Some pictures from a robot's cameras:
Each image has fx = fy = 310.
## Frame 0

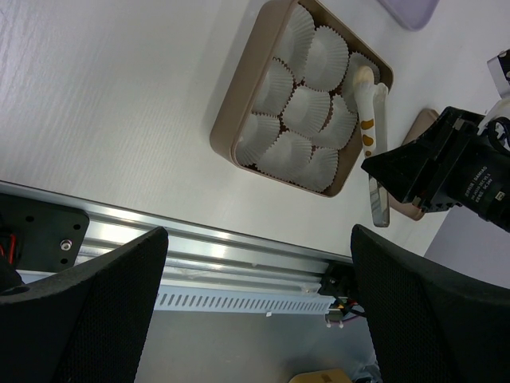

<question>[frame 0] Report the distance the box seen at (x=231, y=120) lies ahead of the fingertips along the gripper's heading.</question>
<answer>around 19 cm</answer>
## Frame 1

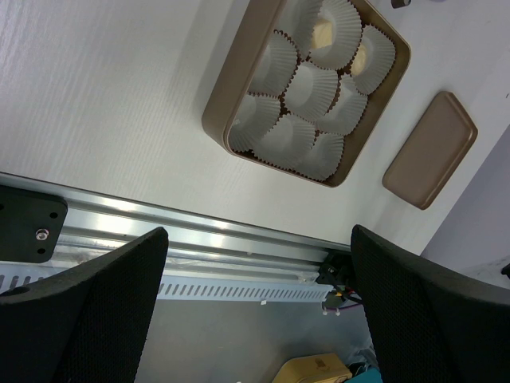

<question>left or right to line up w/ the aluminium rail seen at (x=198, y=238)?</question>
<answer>left</answer>
